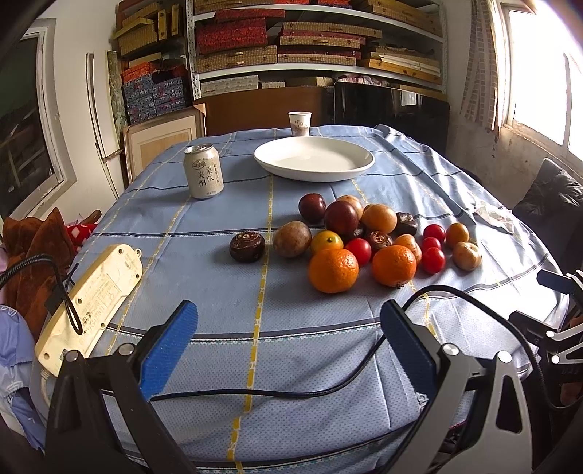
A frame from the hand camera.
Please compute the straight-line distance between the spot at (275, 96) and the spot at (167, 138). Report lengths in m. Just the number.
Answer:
0.78
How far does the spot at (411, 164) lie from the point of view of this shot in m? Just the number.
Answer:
0.48
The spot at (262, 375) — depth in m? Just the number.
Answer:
0.14
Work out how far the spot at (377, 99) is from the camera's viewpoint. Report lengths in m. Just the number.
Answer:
1.21
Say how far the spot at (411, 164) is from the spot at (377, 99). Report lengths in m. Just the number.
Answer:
1.09
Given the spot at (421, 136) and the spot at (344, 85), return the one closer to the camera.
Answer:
spot at (344, 85)
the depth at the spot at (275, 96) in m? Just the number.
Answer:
1.26
